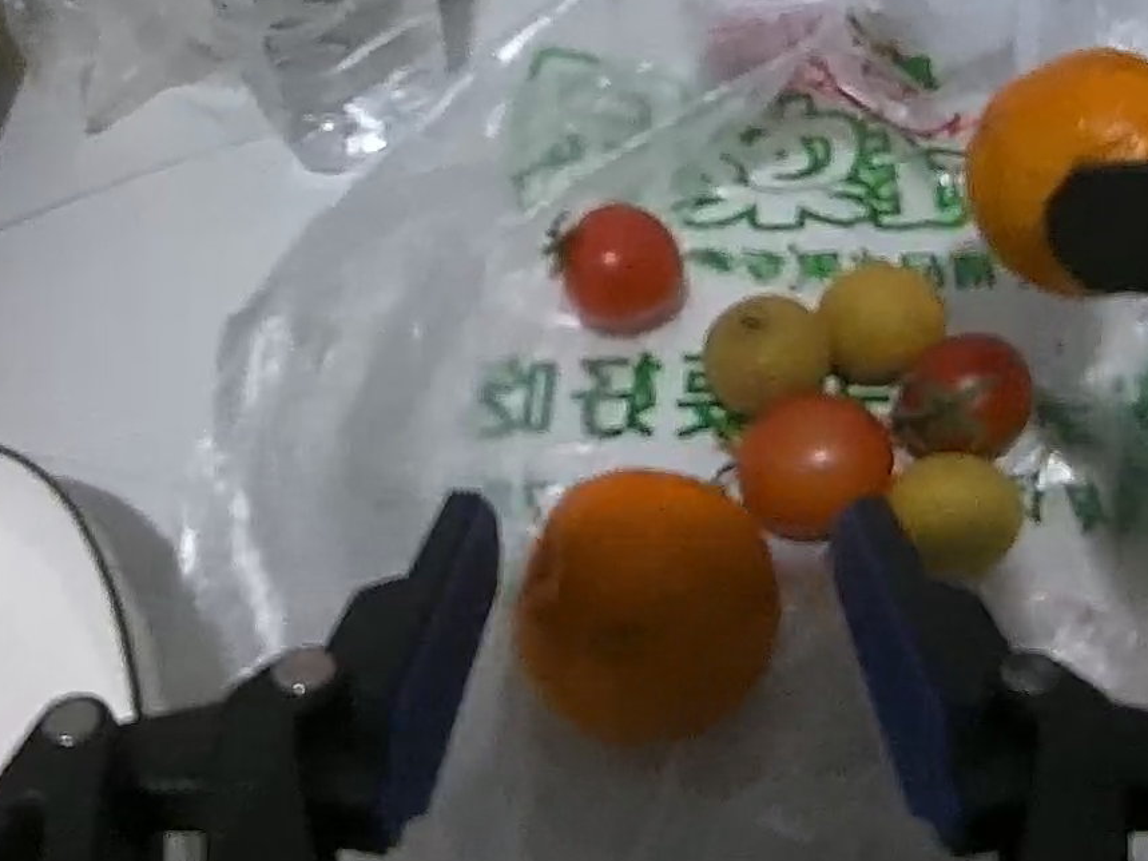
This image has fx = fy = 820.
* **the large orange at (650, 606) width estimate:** 3.8 centimetres
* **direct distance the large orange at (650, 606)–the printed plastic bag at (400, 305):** 8.9 centimetres
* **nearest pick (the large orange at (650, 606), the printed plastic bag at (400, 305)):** The large orange
